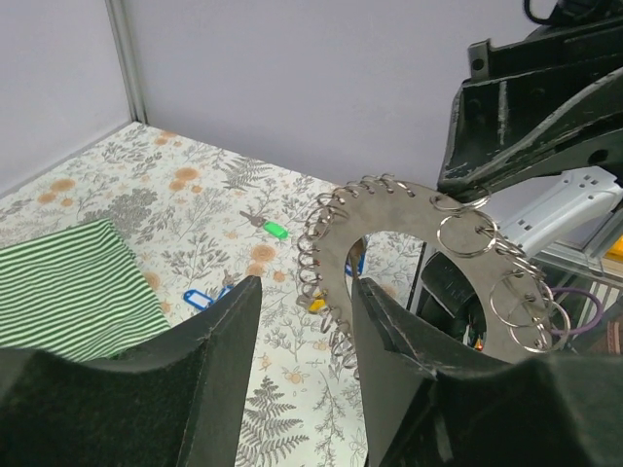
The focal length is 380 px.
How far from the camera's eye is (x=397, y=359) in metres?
0.078

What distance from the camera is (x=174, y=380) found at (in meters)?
0.061

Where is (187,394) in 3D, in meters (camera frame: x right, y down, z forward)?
(-0.023, 0.028, 0.068)

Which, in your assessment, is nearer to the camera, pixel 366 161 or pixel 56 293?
pixel 56 293

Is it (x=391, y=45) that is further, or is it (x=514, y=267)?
(x=391, y=45)

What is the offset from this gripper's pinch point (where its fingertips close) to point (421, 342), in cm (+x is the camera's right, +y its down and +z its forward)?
(2.7, 0.4, -6.7)

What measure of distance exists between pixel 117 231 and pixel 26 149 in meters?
0.271

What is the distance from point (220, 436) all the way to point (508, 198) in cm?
74.7

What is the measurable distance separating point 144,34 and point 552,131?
865 mm

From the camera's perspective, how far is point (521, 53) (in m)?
0.198

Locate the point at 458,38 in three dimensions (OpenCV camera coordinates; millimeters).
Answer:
(230, -320, 597)

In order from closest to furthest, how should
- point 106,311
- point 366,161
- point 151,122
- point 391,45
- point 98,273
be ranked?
point 106,311 → point 98,273 → point 391,45 → point 366,161 → point 151,122

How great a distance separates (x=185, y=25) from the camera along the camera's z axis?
0.744 metres

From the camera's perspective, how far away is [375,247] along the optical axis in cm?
66.2

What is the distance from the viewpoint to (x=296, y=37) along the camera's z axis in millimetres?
684

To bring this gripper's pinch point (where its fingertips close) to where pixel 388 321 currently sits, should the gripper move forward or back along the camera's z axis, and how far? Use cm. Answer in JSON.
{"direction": "back", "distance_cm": 5.2}

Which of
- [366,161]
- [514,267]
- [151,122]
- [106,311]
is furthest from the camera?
[151,122]

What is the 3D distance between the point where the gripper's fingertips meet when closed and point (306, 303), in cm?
41.1

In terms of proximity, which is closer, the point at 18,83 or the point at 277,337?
the point at 277,337

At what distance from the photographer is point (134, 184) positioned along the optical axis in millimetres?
716

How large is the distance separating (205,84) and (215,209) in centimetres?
31.2

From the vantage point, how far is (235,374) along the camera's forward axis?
0.107 meters

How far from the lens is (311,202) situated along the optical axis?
28.85 inches

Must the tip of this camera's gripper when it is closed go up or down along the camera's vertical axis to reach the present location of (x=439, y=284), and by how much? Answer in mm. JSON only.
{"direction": "down", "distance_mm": 37}

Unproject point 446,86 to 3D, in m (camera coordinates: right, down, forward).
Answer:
(0.227, -0.262, 0.645)

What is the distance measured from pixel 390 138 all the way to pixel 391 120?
37 mm

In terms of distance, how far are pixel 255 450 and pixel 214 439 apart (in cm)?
37.4
